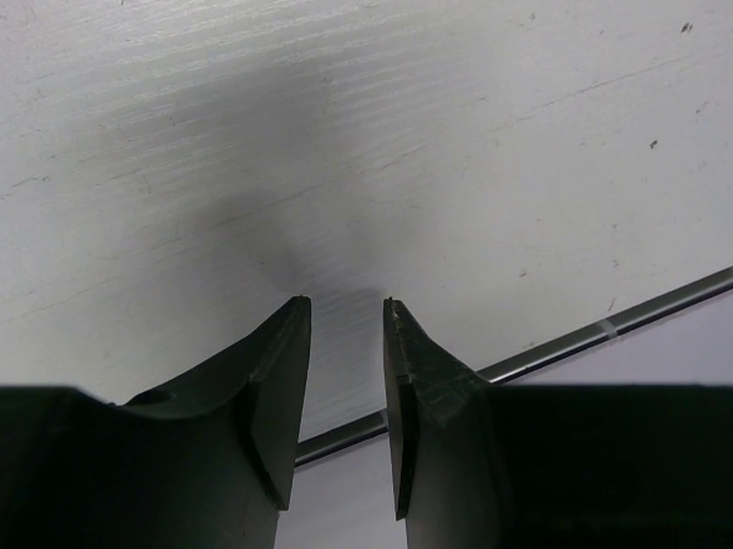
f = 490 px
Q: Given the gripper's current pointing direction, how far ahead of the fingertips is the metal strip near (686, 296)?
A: 32mm
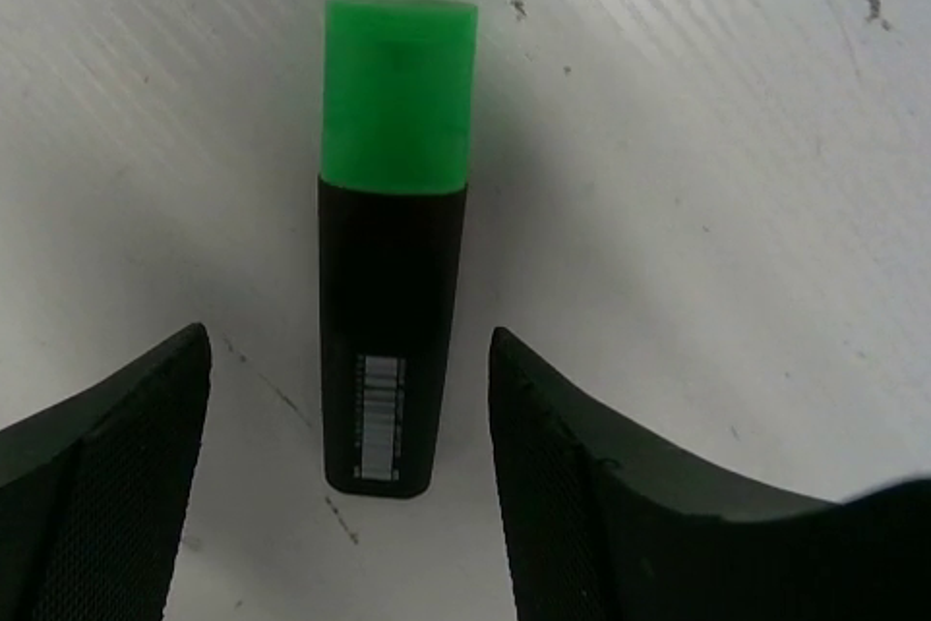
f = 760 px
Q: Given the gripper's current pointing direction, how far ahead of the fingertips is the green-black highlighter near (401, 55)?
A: 25mm
